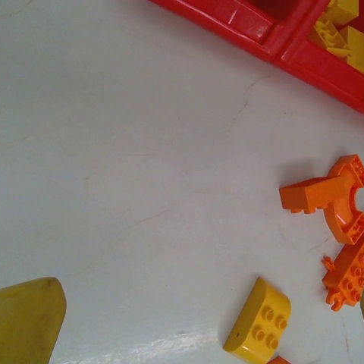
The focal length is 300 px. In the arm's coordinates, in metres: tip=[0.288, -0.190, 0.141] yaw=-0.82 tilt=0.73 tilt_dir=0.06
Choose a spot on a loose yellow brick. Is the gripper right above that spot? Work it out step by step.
Loose yellow brick: at (260, 328)
Where the gripper would land: (121, 249)
Error right in the image ≈ 0.099 m
Error up in the image ≈ -0.064 m
Image right, in the arm's axes = (cos(yaw), sin(yaw)) = (cos(-0.82), sin(-0.82)) = (0.682, -0.731)
Image up, in the arm's axes = (-sin(yaw), cos(yaw)) = (0.731, 0.682)
Move = error right * image right + error up * image up = 0.099 * (0.682, -0.731) + (-0.064) * (0.731, 0.682) = (0.021, -0.116) m
New position = tip + move = (0.288, -0.190) + (0.021, -0.116) = (0.309, -0.306) m
Length of the move = sqrt(0.021^2 + (-0.116)^2) = 0.118 m
Lined up (within 0.02 m)? 0.118 >= 0.02, so no
